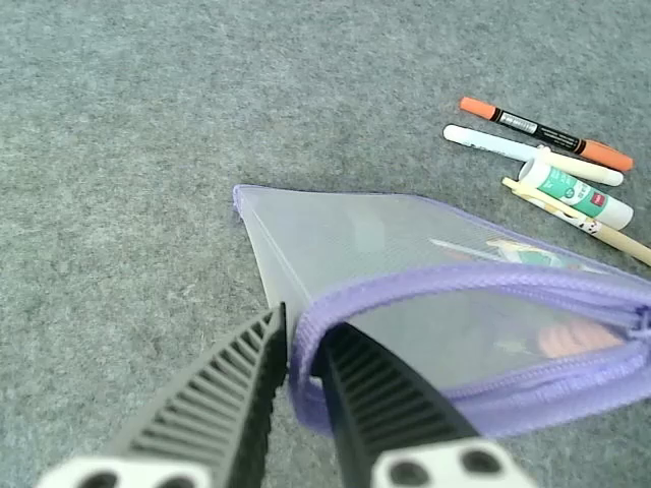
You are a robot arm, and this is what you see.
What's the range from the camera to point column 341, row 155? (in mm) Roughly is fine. Approximately 328mm.
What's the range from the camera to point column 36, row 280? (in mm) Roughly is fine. Approximately 276mm.
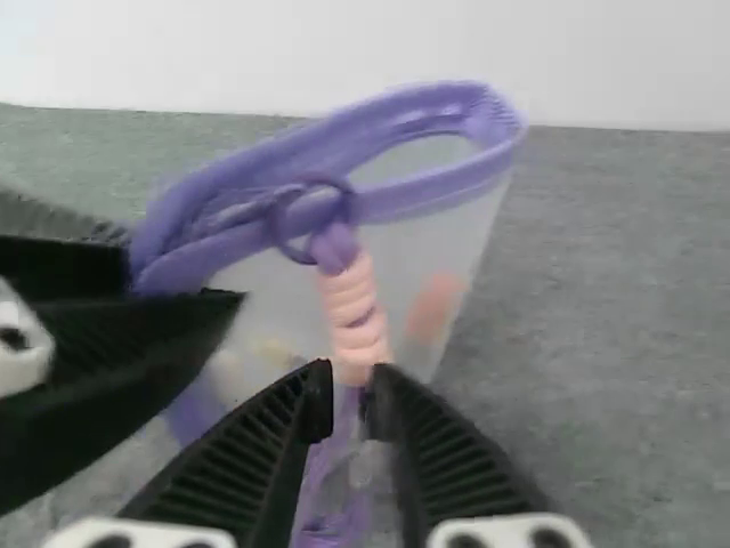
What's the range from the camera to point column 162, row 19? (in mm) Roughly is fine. Approximately 449mm.
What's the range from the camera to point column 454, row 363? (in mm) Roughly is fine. Approximately 319mm.
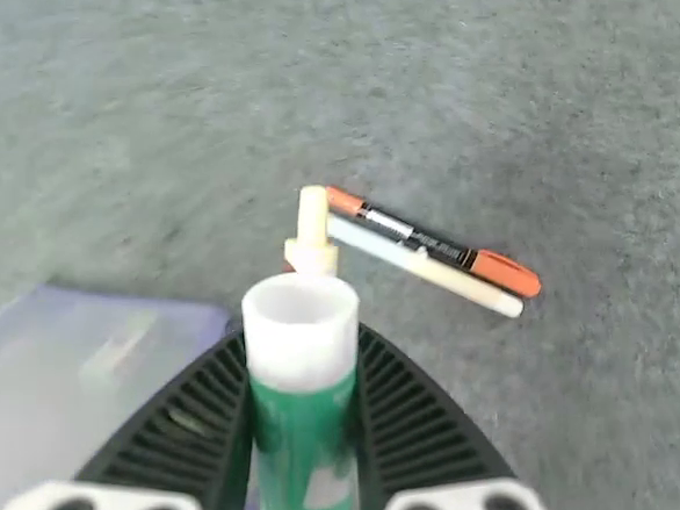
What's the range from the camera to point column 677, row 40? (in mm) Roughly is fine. Approximately 320mm.
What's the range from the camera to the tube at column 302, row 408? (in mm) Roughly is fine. Approximately 101mm.
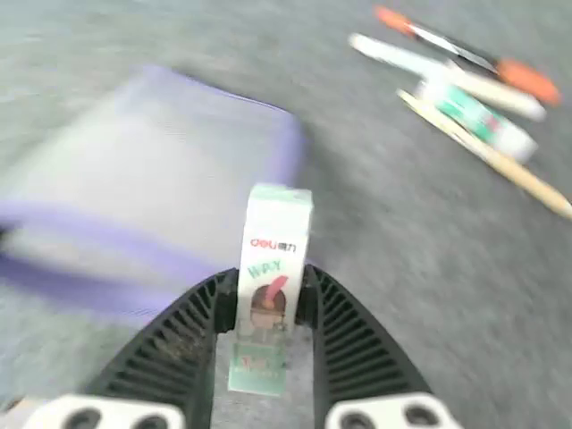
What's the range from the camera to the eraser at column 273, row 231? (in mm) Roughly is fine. Approximately 117mm.
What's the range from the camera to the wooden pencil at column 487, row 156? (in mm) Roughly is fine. Approximately 291mm.
